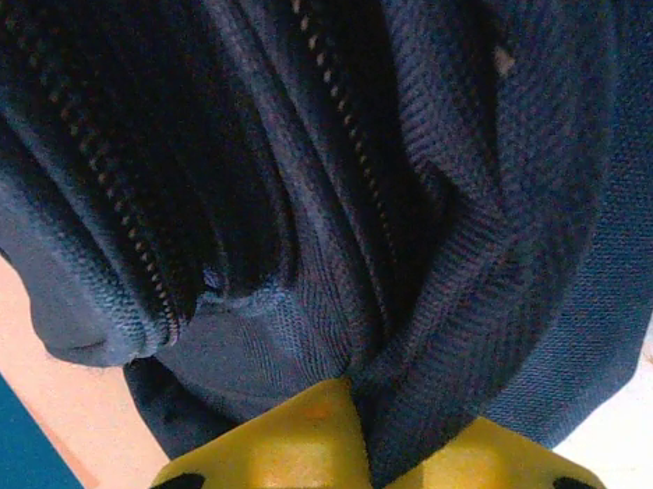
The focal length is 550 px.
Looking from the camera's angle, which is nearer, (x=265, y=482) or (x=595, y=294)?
(x=265, y=482)

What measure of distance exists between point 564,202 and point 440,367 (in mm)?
30

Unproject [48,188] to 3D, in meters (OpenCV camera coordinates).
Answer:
(-0.047, -0.010, 0.096)

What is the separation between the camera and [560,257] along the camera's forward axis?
7.5cm

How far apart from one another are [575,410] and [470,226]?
0.207 feet

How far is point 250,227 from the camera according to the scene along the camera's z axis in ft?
0.37

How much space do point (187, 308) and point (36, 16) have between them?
60 mm

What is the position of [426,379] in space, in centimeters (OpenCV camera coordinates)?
(1.5, 2.0, 8.1)

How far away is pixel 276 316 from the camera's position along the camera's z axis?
130 mm

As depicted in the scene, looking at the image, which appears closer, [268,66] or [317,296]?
[268,66]

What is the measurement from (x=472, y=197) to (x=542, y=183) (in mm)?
12

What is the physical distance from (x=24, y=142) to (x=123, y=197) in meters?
0.02

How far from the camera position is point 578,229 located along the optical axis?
7.5 cm

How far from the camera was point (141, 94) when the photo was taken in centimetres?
9.9

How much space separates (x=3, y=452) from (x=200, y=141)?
2.428 feet

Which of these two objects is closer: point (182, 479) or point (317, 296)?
point (182, 479)

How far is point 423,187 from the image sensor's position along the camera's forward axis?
9.2cm

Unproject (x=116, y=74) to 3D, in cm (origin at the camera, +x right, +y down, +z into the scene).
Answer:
(-3.6, -2.9, 9.6)

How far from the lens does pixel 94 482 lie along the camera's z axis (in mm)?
721

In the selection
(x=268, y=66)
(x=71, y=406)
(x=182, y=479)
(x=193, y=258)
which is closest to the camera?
(x=182, y=479)

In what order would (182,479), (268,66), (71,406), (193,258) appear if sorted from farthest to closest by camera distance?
(71,406)
(193,258)
(268,66)
(182,479)

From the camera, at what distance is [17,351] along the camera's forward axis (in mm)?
723

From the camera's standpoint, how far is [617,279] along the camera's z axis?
98 mm
